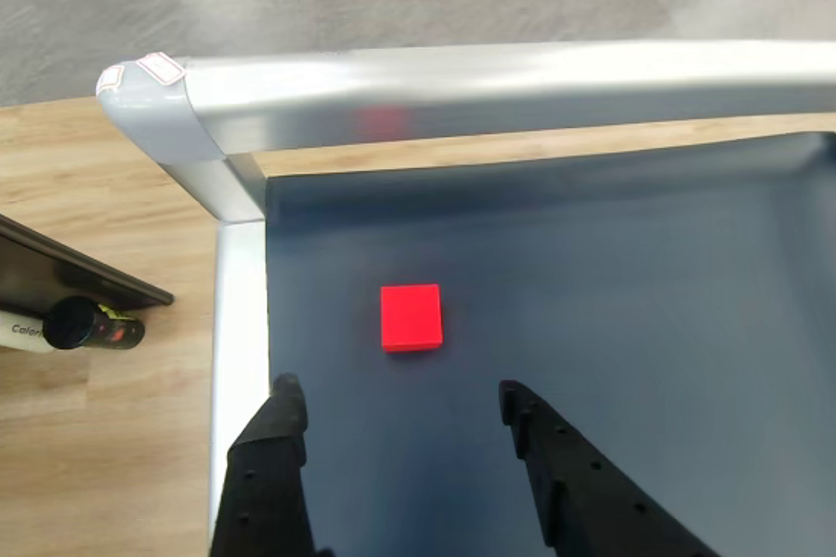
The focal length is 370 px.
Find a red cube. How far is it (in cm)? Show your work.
Position in the image: (411, 318)
Edges: (412, 284), (412, 351)
Size in the image = 351 − 284 = 67 px
True size ≈ 3.4 cm
Distance = focal length × true size / size in the image = 370 × 3.4 / 67 = 18.8 cm
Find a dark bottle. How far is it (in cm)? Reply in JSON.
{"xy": [86, 325], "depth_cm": 76.3}
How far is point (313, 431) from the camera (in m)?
0.196
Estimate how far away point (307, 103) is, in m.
0.151
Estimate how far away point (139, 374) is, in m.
0.897
